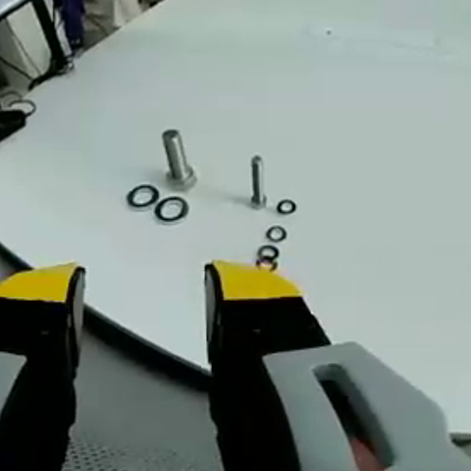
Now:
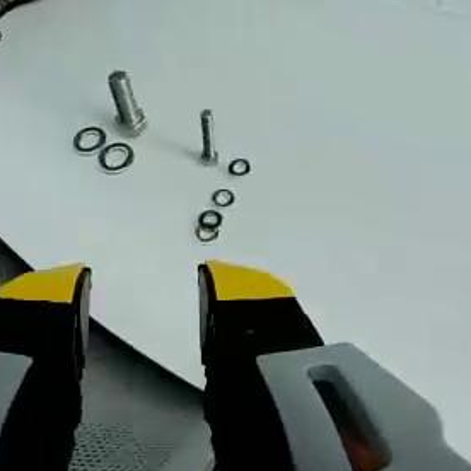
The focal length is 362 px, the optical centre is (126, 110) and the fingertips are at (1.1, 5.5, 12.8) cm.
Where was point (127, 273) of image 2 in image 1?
[194, 310]
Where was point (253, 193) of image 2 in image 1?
[304, 230]
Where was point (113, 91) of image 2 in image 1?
[166, 148]
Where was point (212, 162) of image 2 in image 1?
[261, 205]
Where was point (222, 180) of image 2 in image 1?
[273, 218]
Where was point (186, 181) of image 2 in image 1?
[239, 224]
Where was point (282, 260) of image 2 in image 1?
[335, 280]
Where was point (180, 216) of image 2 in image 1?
[237, 255]
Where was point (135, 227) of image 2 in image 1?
[197, 269]
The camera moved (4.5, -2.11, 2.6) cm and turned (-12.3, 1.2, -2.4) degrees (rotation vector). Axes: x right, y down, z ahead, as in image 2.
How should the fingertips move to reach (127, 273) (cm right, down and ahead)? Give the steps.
In image 1: (194, 310)
Lens distortion: too large to triangulate
Depth ≈ 26.0 cm
Right of the camera ≈ 0.1 cm
Down from the camera ≈ 12.7 cm
From the fingertips = (right, down, depth) - fingertips = (0.1, 12.7, 26.0) - (1.1, 5.5, 12.8) = (-1.0, 7.2, 13.2) cm
Between the fingers? no
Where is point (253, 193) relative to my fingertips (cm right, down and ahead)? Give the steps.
In image 1: (304, 230)
Lens distortion: too large to triangulate
Depth ≈ 28.5 cm
Right of the camera ≈ 10.7 cm
Down from the camera ≈ 7.0 cm
From the fingertips = (right, down, depth) - fingertips = (10.7, 7.0, 28.5) - (1.1, 5.5, 12.8) = (9.6, 1.5, 15.7) cm
Between the fingers? no
